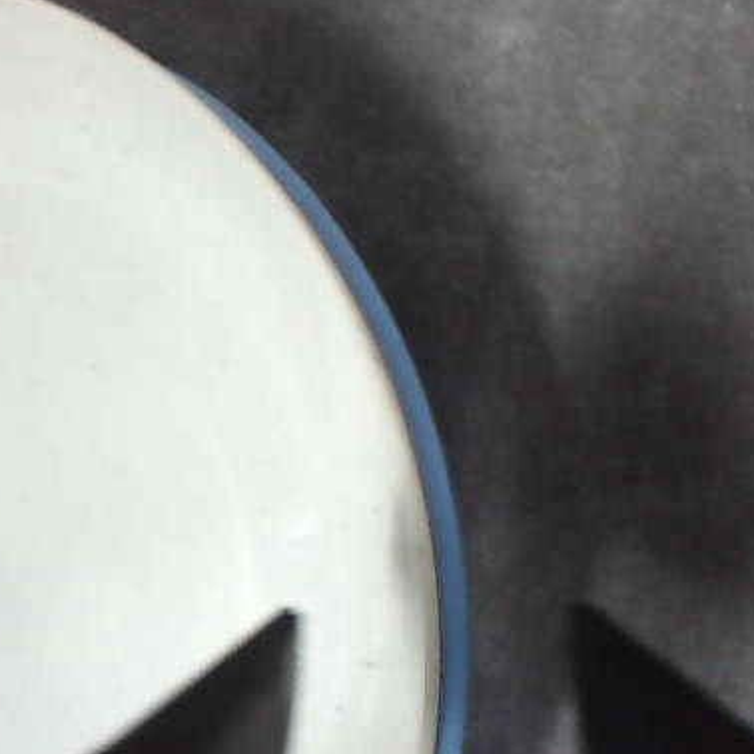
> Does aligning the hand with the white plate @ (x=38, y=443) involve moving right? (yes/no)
No.
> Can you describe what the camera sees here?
A round white dish with a blue outer edge fills much of the left side, resting on a dark grey surface. Shadows fall across the surface to the right. Two dark pointed gripper fingers reach in from the bottom of the picture.
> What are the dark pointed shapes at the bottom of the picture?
They look like the tips of the gripper's fingers.
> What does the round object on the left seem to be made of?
It seems to be made of glazed ceramic or smooth plastic.
